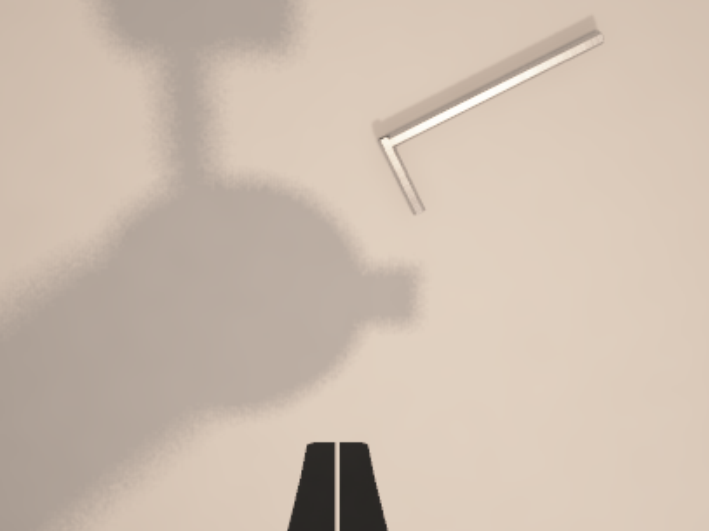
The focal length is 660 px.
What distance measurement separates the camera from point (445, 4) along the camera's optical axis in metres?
0.222

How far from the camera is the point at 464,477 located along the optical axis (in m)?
0.290

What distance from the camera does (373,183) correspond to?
24.3cm

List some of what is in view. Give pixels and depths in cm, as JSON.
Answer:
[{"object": "hex key", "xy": [467, 105], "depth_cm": 23.0}]

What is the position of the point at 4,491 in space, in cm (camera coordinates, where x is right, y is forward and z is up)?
(-15.1, 28.6, -9.8)

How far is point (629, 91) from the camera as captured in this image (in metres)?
0.234

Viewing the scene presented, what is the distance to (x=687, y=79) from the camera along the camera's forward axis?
0.763 ft

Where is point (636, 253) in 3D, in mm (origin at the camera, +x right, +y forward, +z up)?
(108, 255, 5)

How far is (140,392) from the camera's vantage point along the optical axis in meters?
0.271

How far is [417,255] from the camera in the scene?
9.97 inches

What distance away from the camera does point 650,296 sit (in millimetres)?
262
